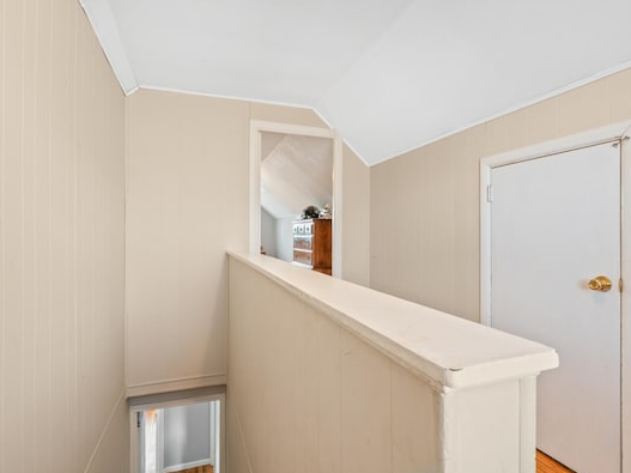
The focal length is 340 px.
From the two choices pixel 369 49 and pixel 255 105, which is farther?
pixel 255 105

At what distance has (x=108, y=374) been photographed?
1972 millimetres

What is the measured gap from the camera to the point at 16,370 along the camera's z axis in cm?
95

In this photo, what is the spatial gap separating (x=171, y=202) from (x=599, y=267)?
8.49ft

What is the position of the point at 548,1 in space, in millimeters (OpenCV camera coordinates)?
(911, -916, 1337)

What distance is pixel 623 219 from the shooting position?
141 cm

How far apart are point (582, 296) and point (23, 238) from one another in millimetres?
2172

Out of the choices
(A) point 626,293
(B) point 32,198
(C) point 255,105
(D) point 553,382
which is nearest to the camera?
(B) point 32,198

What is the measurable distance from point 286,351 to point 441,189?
1735 millimetres

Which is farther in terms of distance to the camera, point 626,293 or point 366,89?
point 366,89

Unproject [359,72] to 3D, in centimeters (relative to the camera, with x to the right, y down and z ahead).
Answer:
(29, -109, 227)

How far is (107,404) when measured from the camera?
194 cm

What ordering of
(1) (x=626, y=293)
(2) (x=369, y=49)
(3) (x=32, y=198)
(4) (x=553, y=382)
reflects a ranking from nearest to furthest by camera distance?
(3) (x=32, y=198) < (1) (x=626, y=293) < (4) (x=553, y=382) < (2) (x=369, y=49)

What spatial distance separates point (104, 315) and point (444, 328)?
1.96 metres

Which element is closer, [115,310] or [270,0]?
[270,0]

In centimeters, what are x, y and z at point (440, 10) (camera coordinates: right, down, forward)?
(58, -106, 160)

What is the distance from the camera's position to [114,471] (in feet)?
6.68

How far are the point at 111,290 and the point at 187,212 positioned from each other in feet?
2.59

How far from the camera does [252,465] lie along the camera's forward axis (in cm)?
165

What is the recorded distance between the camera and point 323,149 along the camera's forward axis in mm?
3471

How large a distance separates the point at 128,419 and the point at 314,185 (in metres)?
3.09

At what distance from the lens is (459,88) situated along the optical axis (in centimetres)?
192

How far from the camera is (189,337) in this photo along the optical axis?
2.59m
